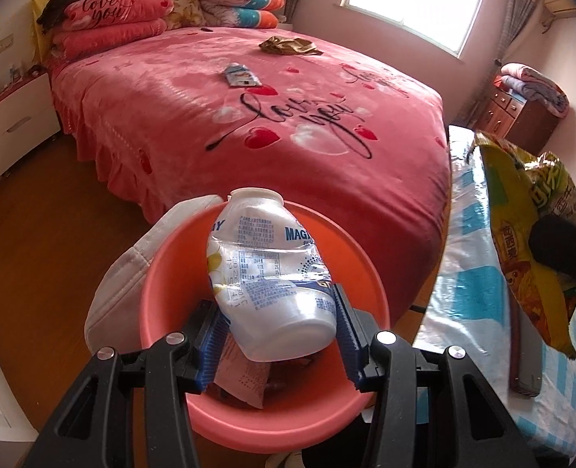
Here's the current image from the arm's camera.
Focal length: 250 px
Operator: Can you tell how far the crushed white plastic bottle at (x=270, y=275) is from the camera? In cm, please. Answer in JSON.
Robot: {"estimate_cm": 10.8}
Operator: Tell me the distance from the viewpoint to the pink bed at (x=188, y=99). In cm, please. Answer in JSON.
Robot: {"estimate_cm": 42.8}
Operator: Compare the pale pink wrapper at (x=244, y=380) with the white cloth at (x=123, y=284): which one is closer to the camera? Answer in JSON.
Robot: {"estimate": "white cloth"}
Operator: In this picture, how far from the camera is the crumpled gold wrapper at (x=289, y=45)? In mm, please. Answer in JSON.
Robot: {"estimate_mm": 832}
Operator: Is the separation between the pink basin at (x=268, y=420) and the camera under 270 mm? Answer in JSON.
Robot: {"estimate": true}
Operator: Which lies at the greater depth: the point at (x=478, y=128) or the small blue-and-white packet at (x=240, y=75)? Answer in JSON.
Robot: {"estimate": "point at (x=478, y=128)"}
